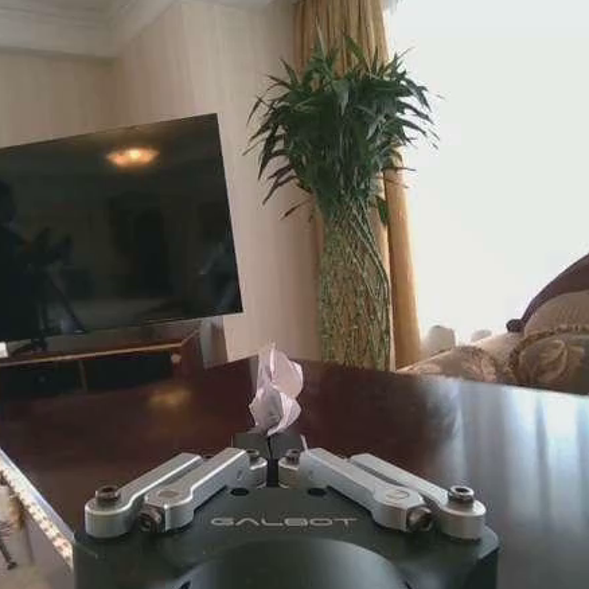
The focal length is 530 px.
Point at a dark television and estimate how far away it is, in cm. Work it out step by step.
Location: (94, 230)
Endpoints: (53, 140), (82, 331)
Apparent size = sqrt((82 - 53)^2 + (331 - 140)^2) = 193 px
Actual size ≈ 88.2 cm
Distance = focal length * actual size / apparent size = 530 * 88.2 / 193 = 242.2 cm
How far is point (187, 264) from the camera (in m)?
2.426
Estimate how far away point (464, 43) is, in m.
2.262
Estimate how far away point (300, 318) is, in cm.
298.1
